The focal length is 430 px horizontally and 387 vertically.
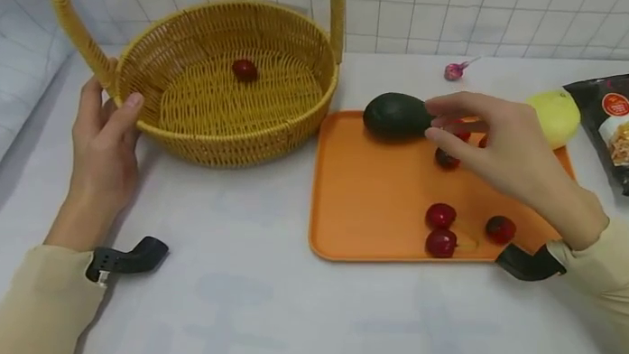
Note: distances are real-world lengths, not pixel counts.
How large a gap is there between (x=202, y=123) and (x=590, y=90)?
1.614 ft

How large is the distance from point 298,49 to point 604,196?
0.45 metres

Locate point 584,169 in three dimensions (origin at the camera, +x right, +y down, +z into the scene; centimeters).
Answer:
(32.2, -0.9, 47.3)

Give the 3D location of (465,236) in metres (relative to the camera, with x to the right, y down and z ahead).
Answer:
(0.160, 0.070, 0.444)

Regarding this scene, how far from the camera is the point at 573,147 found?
1.607 ft

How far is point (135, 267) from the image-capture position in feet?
1.51

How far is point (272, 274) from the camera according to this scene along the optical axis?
457 mm

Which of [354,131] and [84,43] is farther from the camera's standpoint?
[354,131]

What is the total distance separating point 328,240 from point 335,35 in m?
0.25

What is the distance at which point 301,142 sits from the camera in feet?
1.74

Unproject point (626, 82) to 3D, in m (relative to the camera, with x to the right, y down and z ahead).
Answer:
(0.395, -0.133, 0.487)

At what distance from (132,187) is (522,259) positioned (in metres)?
0.42

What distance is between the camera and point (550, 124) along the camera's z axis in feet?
1.42

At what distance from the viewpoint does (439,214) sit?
0.45 metres

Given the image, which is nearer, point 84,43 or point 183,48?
point 84,43

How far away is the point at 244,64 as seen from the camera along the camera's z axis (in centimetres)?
57.5

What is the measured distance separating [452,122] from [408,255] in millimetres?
162

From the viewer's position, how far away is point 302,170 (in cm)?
51.9

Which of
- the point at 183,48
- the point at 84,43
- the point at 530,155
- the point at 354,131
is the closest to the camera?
the point at 530,155

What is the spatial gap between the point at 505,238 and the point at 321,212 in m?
0.20

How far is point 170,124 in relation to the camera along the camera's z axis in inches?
22.41

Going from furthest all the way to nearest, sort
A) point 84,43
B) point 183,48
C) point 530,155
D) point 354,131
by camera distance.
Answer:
point 183,48, point 354,131, point 84,43, point 530,155
